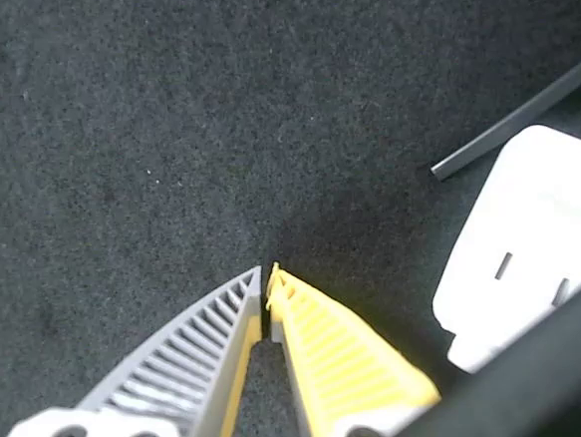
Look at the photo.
> How far is point (41,313) from where the picture was taken, in centimeters? Leave out the unit.
14.5
> If I'm looking through this camera, how far away is point (480,228), in centimeters? Leave out the unit.
11.7
> Any idea how far point (261,251) is from point (565,80), in centimeters? Leave out the unit.
9.1
